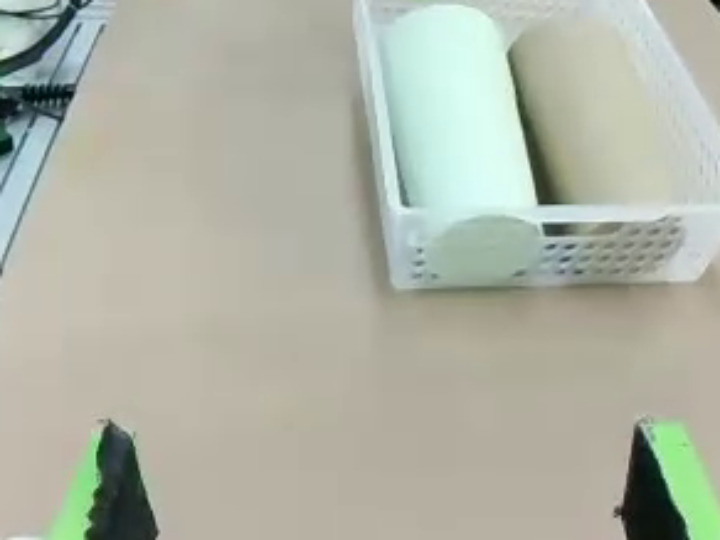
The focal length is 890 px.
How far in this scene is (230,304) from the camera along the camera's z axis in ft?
1.58

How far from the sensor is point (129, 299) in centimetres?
47.9

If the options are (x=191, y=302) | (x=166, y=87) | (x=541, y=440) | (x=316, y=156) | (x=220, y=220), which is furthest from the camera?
(x=166, y=87)

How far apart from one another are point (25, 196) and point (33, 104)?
0.13 meters

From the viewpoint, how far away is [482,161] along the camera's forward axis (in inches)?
18.37

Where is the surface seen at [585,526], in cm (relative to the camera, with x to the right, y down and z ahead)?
(10.3, 11.9, 39.4)

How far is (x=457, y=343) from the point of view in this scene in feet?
1.56

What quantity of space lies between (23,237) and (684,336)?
0.39 m

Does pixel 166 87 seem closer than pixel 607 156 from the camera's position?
No

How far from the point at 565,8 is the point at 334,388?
0.39 metres

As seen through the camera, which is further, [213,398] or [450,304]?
[450,304]

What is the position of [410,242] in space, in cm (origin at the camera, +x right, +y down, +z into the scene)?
(2.6, -1.4, 46.3)

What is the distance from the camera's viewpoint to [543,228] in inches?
18.02

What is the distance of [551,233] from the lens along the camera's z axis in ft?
1.53

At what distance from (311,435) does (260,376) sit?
0.04 metres

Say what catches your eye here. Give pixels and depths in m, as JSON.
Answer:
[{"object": "brown cup", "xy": [590, 117], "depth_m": 0.507}]

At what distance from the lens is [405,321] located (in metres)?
0.48

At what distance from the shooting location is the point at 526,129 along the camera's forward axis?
21.68 inches
